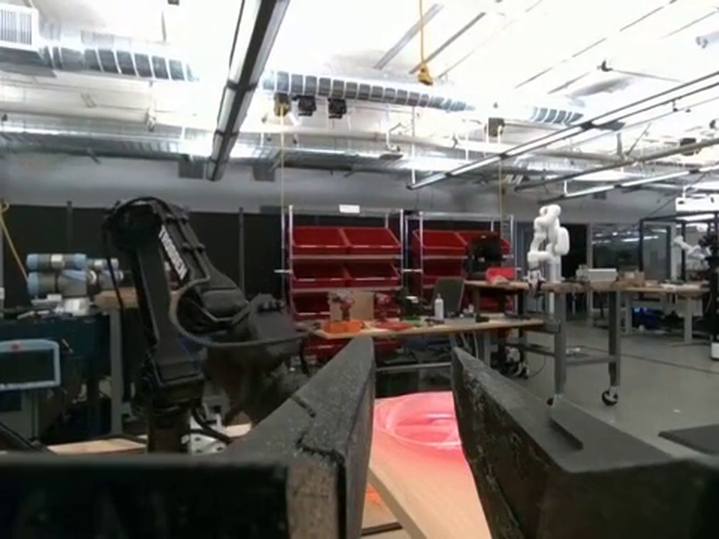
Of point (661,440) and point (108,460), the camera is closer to point (108,460).
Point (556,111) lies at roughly 4.5 metres from the camera.
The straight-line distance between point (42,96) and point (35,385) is 2.9 metres.
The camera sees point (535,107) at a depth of 4.5 metres.
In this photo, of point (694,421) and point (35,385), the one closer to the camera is point (35,385).
